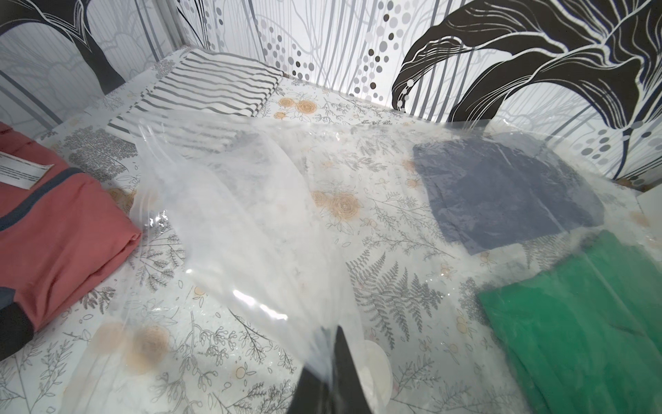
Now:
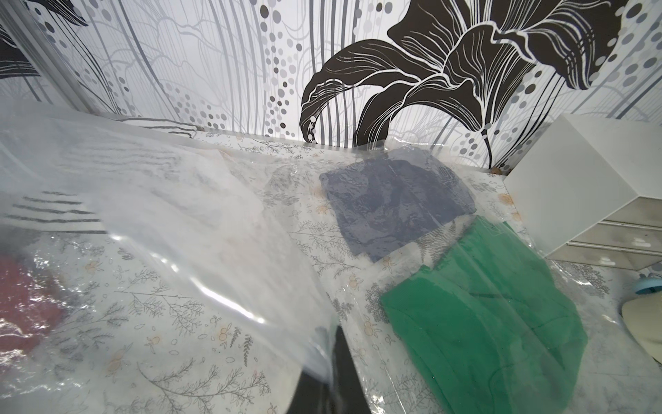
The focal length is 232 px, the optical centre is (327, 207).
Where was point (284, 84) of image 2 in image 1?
[391, 36]
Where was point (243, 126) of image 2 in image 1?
[329, 80]
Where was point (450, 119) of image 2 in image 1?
[587, 108]
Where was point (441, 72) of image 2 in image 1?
[601, 44]
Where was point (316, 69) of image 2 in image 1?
[434, 22]
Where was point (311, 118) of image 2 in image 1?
[409, 82]
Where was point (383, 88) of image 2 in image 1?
[511, 56]
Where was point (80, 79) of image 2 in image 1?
[180, 6]
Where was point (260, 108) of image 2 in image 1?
[354, 62]
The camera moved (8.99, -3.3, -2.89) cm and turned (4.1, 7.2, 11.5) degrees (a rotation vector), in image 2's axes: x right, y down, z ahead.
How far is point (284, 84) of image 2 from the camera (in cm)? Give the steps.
In image 1: (391, 36)
Lens distortion: small, but non-square pixels can throw off triangulation
Depth by eye ~ 46.4 cm
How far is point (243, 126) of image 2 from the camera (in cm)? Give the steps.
In image 1: (329, 80)
Lens distortion: small, but non-square pixels can throw off triangulation
Depth by eye ~ 54.1 cm
